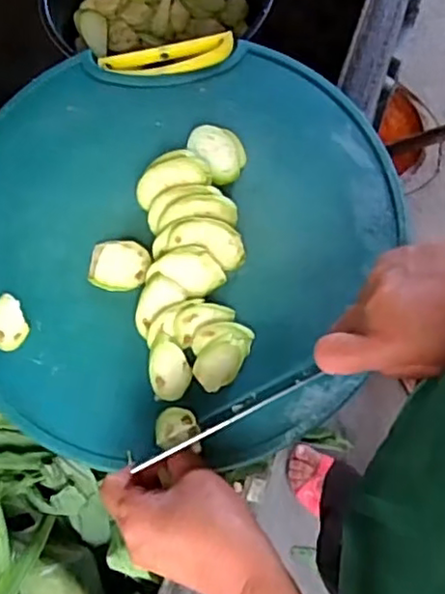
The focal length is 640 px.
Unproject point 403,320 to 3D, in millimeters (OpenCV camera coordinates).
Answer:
(95, 11, 350)

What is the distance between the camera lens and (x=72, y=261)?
1.590 ft

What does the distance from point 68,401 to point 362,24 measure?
1.344 feet

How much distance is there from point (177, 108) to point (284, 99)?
89 millimetres

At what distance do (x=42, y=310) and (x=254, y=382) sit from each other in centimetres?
16.6

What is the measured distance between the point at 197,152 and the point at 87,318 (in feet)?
0.498

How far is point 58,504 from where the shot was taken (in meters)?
0.486

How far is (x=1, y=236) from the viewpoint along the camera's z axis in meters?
0.492

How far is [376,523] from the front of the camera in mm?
366

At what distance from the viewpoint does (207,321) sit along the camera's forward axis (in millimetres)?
450

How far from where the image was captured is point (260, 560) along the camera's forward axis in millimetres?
348

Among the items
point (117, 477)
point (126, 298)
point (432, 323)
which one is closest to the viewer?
point (432, 323)

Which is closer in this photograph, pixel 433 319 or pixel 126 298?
pixel 433 319

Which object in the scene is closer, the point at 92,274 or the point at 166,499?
the point at 166,499

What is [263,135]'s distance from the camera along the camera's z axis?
51.0cm

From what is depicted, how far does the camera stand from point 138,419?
1.480 ft

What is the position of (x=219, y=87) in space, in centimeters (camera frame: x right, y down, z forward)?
(-0.3, -17.6, 52.3)

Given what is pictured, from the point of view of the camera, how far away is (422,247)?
37.5 centimetres

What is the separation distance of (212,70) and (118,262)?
0.188 meters

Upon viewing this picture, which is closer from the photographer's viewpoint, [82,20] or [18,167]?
[18,167]

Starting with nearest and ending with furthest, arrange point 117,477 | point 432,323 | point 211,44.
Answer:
point 432,323 → point 117,477 → point 211,44

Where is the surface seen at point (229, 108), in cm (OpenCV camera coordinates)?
(0.5, -15.6, 51.6)

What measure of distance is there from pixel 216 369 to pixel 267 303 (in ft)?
0.203
